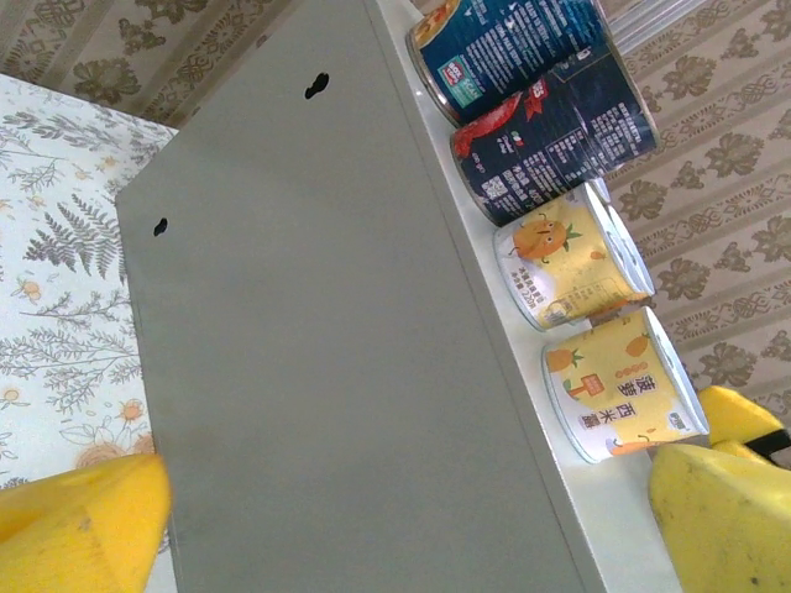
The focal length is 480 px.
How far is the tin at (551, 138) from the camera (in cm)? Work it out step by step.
Physical span ≈ 6.4 cm
Edges: (526, 90), (576, 185)
Span in the image = √((576 − 526)² + (185 − 90)²) = 107 px
Distance = focal length × physical span ÷ span in the image = 480 × 6.4 ÷ 107 = 28.7 cm
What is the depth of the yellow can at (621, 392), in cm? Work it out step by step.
Physical span ≈ 7.0 cm
Edges: (596, 328), (643, 447)
Span in the image = √((643 − 596)² + (447 − 328)²) = 128 px
Distance = focal length × physical span ÷ span in the image = 480 × 7.0 ÷ 128 = 26.2 cm
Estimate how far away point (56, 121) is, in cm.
48.8
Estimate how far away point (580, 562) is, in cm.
22.5
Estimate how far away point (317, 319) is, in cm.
32.9
